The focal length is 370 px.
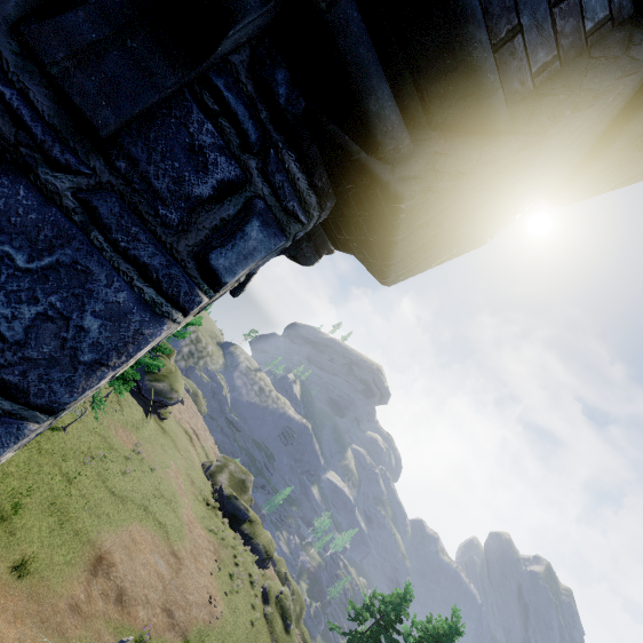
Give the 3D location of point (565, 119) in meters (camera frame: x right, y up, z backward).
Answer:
(0.98, 0.81, -1.52)

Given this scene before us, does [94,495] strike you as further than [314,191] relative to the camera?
Yes

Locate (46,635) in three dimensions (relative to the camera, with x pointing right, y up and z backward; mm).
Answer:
(-10722, -12209, -13587)

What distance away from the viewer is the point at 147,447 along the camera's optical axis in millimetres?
37086

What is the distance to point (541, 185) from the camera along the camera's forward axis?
2081mm

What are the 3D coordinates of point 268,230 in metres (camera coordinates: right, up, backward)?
(-0.28, 0.47, -1.90)

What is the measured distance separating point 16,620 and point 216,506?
3260 centimetres

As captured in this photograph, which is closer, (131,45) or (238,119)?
(131,45)

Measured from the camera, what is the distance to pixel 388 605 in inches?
1160

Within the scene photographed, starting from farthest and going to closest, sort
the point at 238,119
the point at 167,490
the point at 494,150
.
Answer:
the point at 167,490, the point at 238,119, the point at 494,150

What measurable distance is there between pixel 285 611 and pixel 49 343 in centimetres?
4022

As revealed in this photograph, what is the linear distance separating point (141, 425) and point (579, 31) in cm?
4435

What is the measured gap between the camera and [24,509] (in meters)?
16.4

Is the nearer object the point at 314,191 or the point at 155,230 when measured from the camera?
the point at 155,230

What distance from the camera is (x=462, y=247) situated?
2.21 meters

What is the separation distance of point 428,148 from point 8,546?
69.4ft

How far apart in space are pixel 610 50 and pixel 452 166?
863 mm

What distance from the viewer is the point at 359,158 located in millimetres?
1571

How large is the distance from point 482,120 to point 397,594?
3678 cm

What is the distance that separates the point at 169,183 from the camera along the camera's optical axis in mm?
1600

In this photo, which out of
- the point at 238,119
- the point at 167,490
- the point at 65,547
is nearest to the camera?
the point at 238,119

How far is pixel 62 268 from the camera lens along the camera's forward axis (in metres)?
1.54

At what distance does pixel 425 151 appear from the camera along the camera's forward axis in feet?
5.04
